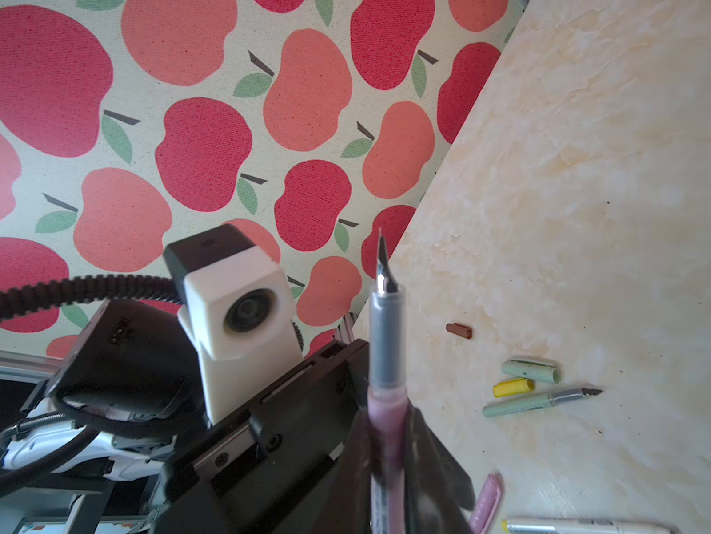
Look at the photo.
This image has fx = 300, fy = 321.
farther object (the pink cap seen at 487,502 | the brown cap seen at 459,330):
brown cap
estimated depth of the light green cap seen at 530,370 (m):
0.28
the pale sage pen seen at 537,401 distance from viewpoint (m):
0.27
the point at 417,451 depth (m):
0.07
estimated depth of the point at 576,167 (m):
0.31
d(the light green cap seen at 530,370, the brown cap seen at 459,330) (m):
0.11
